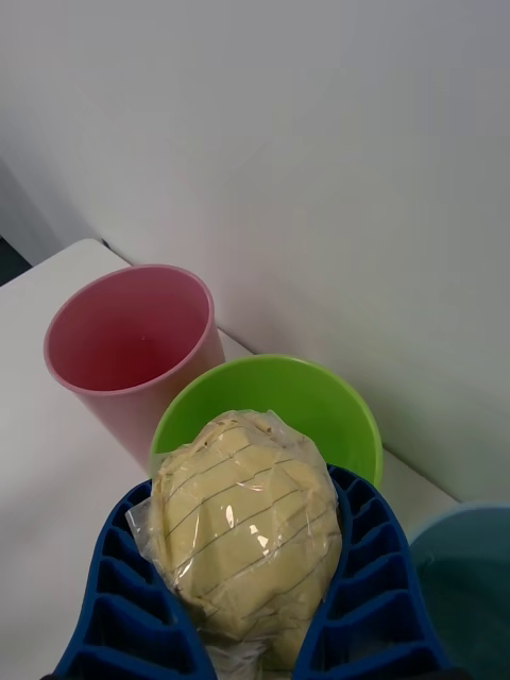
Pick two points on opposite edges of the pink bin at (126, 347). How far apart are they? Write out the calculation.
Physical size: about 15.3 cm
Edge pixels: (86, 404), (204, 284)
Apparent size = sqrt((204 - 86)^2 + (404 - 284)^2) = 168 px
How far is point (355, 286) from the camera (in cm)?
37.3
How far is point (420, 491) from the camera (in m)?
0.466
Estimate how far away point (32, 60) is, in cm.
59.8
